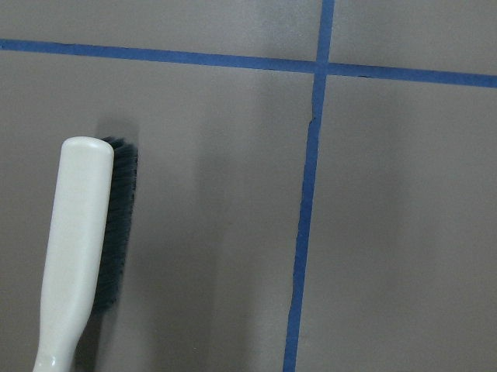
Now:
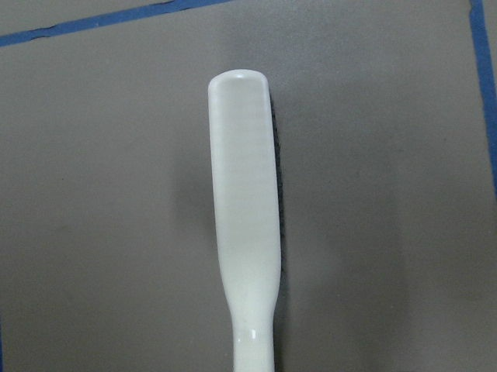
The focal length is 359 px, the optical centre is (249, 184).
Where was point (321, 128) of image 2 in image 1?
[175, 189]
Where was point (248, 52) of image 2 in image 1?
[129, 110]
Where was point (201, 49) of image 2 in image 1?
[91, 97]
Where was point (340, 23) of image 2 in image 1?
[209, 106]
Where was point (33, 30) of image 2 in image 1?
out of view
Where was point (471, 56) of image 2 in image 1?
[303, 160]
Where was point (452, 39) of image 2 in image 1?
[291, 143]
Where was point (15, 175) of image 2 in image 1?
out of view
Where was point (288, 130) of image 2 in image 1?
[148, 185]
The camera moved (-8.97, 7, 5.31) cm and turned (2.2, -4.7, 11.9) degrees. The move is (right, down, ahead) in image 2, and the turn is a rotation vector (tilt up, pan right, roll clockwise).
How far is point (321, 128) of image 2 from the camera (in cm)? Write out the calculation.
Match in image 1: (175, 189)
Lens distortion: small
Corrected for the turn = (175, 189) rotated by (-2.2, 4.7, -11.9) degrees = (209, 215)
Shift in x = 209 - 321 = -112 px
Pixels from centre = 209 - 249 = -40 px
Depth = (focal length · move right - pixels from centre · move ahead) / shift = (359 · (-8.97) - (-40) · 5.31) / (-112) = (-3220.23 - (-212.4)) / (-112) = -3007.83 / (-112) = 26.9 cm
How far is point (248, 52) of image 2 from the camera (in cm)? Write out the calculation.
Match in image 1: (129, 110)
Lens distortion: small
Corrected for the turn = (129, 110) rotated by (-2.2, 4.7, -11.9) degrees = (151, 148)
Shift in x = 151 - 248 = -97 px
Pixels from centre = 151 - 249 = -98 px
Depth = (focal length · move right - pixels from centre · move ahead) / shift = (359 · (-8.97) - (-98) · 5.31) / (-97) = (-3220.23 - (-520.38)) / (-97) = -2699.85 / (-97) = 27.8 cm
